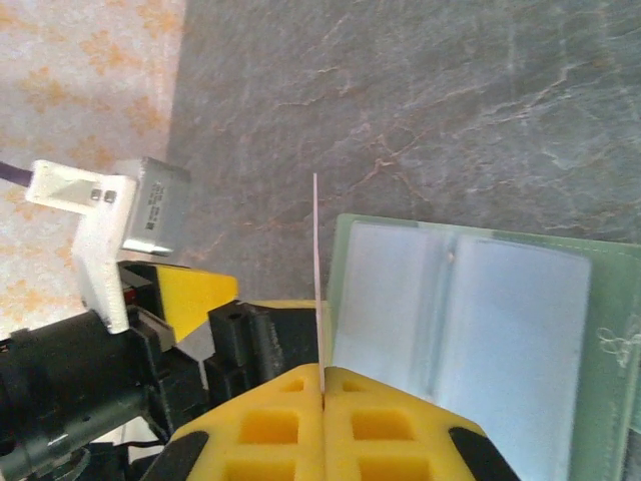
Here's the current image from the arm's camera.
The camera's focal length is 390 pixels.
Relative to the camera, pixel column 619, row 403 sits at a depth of 137 mm.
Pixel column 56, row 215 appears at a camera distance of 544 mm.
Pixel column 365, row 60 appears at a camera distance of 255 mm.
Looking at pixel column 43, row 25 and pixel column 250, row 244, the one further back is pixel column 43, row 25.
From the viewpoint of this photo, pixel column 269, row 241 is 331 mm away.
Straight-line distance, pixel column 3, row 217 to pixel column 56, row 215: 58 mm.
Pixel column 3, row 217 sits 510 mm from the camera.
